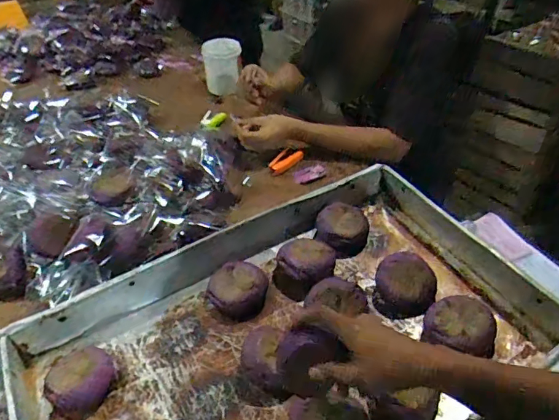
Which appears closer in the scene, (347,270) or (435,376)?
(435,376)

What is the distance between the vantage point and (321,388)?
0.492 meters

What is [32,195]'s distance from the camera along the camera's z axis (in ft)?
2.663

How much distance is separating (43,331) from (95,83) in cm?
94.7

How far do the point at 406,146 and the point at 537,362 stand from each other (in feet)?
2.106

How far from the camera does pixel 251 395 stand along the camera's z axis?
1.906 ft

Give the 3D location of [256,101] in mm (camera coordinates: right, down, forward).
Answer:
(-52, -251, 1093)

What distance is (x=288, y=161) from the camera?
1.081m

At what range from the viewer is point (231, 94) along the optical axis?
138.7 cm

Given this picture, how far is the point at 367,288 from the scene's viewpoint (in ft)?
2.248

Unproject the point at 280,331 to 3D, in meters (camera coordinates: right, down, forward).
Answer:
(0.002, 0.158, 0.611)

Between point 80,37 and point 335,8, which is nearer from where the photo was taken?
point 335,8

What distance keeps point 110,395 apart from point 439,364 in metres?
0.409

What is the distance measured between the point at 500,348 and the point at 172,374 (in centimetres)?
42.1

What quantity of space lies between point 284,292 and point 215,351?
0.130 meters

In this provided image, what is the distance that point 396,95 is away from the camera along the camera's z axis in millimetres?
1473

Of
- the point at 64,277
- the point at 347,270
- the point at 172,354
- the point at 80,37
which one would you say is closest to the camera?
the point at 172,354

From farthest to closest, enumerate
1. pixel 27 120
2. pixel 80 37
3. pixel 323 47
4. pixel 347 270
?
1. pixel 80 37
2. pixel 323 47
3. pixel 27 120
4. pixel 347 270

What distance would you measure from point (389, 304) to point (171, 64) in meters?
1.189

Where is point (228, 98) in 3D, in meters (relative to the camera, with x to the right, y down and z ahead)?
(-0.148, -0.325, 1.387)

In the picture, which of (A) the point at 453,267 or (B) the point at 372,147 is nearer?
(A) the point at 453,267

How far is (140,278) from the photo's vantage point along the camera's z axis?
68.9cm

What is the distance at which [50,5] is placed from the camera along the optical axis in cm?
196.4
